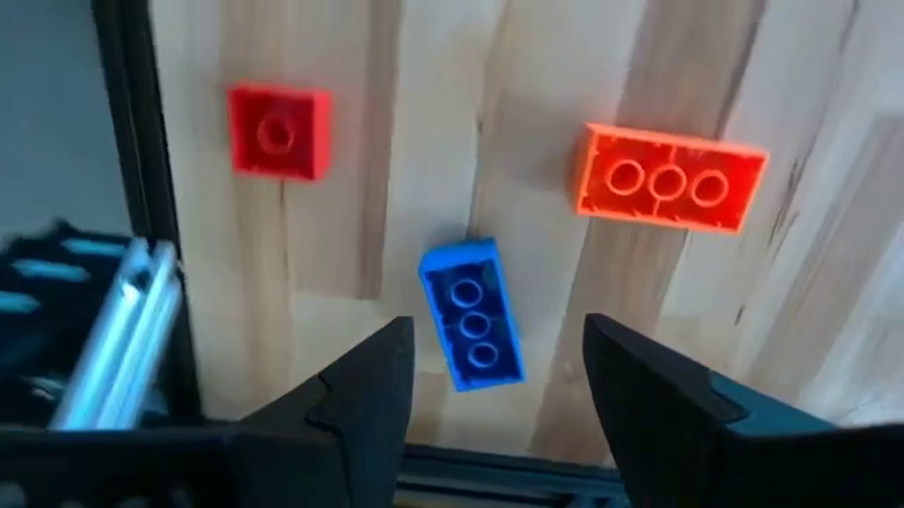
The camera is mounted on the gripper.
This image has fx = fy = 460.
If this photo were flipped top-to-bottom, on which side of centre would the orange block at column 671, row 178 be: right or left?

Right.

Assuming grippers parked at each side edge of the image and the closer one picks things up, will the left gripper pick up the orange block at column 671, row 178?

No.

